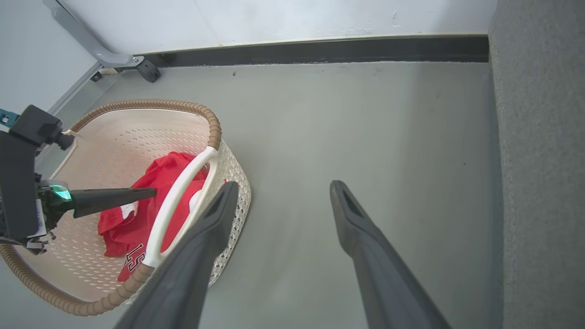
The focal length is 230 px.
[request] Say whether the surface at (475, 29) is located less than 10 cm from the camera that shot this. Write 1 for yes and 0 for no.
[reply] 0
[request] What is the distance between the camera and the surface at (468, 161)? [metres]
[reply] Looks like 0.294 m.
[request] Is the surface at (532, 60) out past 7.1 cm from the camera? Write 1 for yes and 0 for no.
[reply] 1
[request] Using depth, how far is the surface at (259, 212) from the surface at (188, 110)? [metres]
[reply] It's about 0.173 m.
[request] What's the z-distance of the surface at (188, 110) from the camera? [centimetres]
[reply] 27.9 cm or so.
